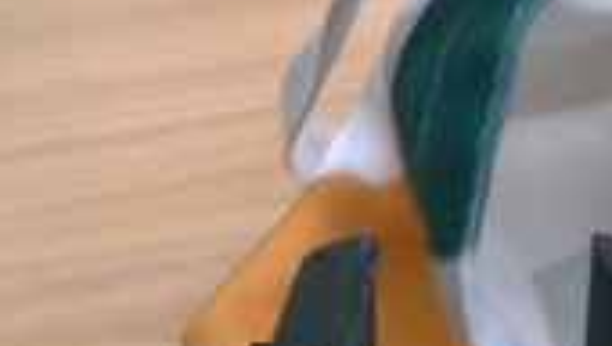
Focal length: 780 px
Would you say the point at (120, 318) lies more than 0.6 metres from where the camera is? No
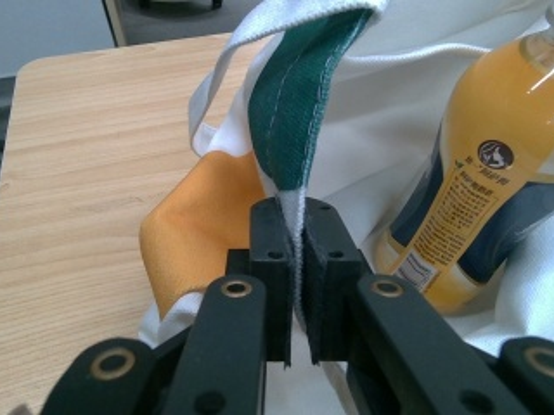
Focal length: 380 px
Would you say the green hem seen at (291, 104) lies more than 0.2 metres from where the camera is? No
